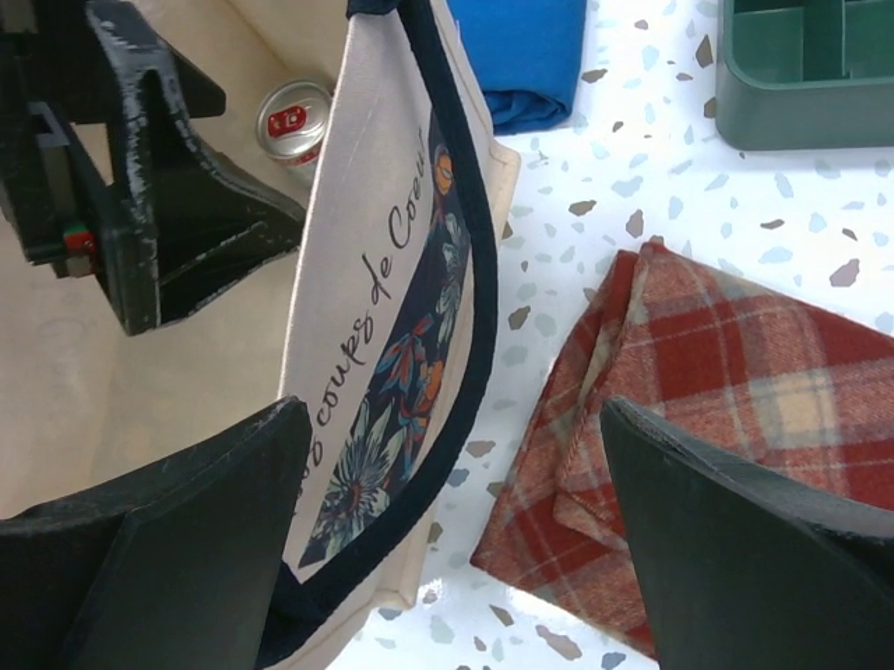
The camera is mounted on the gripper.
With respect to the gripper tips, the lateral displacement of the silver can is 94 millimeters to the left.
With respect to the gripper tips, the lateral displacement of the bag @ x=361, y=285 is 30 millimeters to the left.
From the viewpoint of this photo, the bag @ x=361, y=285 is 177 millimeters away.
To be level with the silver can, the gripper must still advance 221 millimeters.
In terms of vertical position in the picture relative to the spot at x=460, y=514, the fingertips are further up.
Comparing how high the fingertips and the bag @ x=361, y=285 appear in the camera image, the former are lower.
